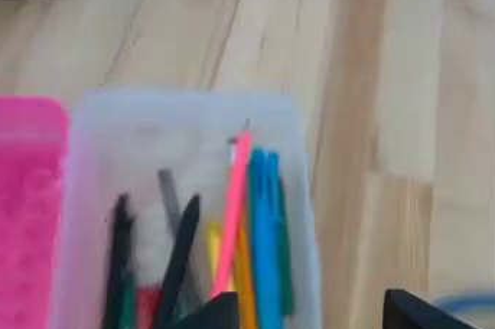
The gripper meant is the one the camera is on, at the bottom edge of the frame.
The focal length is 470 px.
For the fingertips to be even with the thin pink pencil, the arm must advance 19.5 cm.
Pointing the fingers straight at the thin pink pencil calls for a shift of 2.8 cm to the left and 1.0 cm up.
